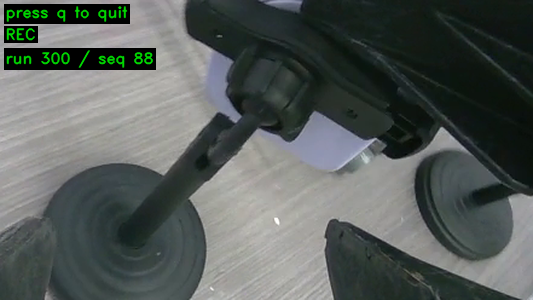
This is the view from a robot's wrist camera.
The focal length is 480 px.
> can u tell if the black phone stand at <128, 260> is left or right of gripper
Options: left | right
left
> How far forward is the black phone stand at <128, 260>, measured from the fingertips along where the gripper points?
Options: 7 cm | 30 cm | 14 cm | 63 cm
7 cm
